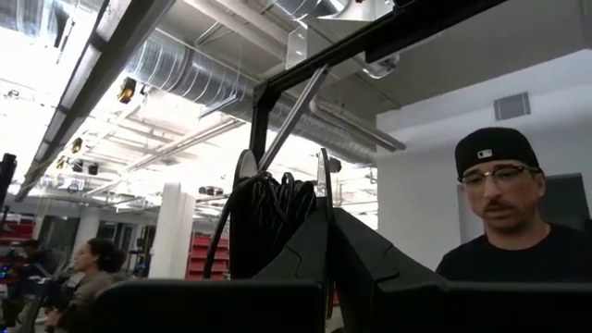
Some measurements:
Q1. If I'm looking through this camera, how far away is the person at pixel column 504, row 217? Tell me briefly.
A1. It's about 0.61 metres away.

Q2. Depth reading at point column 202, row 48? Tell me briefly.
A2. Roughly 2.75 metres from the viewpoint.

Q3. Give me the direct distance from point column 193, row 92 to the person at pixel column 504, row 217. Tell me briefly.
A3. 2.63 metres or so.

